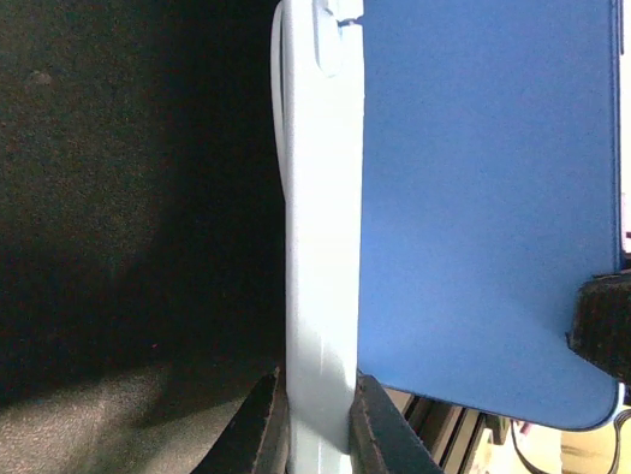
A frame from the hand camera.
Find the distance between the surface at (61, 422) and the camera.
76 mm
What depth does the camera see the surface at (25, 282) at?
71 mm
Checking: how far is the surface at (477, 418) from my camera right now?
307 mm
Along the viewing direction, how far away is the surface at (77, 129)?
77 mm
Depth to the surface at (504, 126), please.
103 mm
Checking: how far is the surface at (190, 324) from the surface at (77, 129)?
44 mm
Camera-to-surface at (584, 197) range?
98 mm
the depth at the surface at (190, 324)?
99 mm
